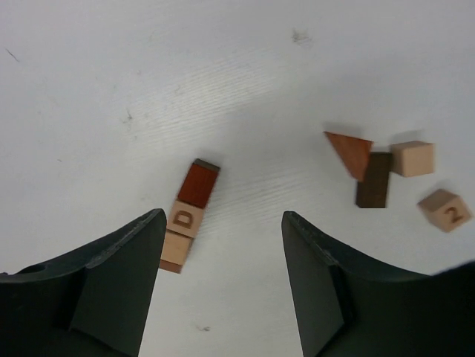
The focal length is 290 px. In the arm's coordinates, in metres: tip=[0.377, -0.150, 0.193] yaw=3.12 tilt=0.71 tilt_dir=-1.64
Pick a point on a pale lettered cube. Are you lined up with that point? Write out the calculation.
Pale lettered cube: at (186, 217)
Going straight down, the gripper lands at: (223, 171)
Gap right in the picture: about -0.035 m
Gap up in the picture: about -0.036 m
Picture right, in the arm's axes = (cos(yaw), sin(yaw)) = (cos(3.12), sin(3.12)) = (-1.000, 0.022)
Picture up, in the arm's axes = (-sin(yaw), cos(yaw)) = (-0.022, -1.000)
Move = gap right * picture right + gap up * picture up = -0.035 * (-1.000, 0.022) + (-0.036) * (-0.022, -1.000) = (0.036, 0.035) m
New position = tip + move = (0.377, -0.150) + (0.036, 0.035) = (0.413, -0.115) m
Distance to move = sqrt(0.036^2 + 0.035^2) = 0.050 m
Lined up (within 0.02 m)? 0.050 >= 0.02, so no
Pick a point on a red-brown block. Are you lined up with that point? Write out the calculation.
Red-brown block: at (199, 185)
Going straight down, the gripper lands at: (223, 171)
Gap right in the picture: about -0.024 m
Gap up in the picture: about -0.009 m
Picture right, in the arm's axes = (cos(yaw), sin(yaw)) = (cos(3.12), sin(3.12)) = (-1.000, 0.022)
Picture up, in the arm's axes = (-sin(yaw), cos(yaw)) = (-0.022, -1.000)
Move = gap right * picture right + gap up * picture up = -0.024 * (-1.000, 0.022) + (-0.009) * (-0.022, -1.000) = (0.024, 0.008) m
New position = tip + move = (0.377, -0.150) + (0.024, 0.008) = (0.401, -0.142) m
Distance to move = sqrt(0.024^2 + 0.008^2) = 0.025 m
Lined up (within 0.02 m)? 0.025 >= 0.02, so no
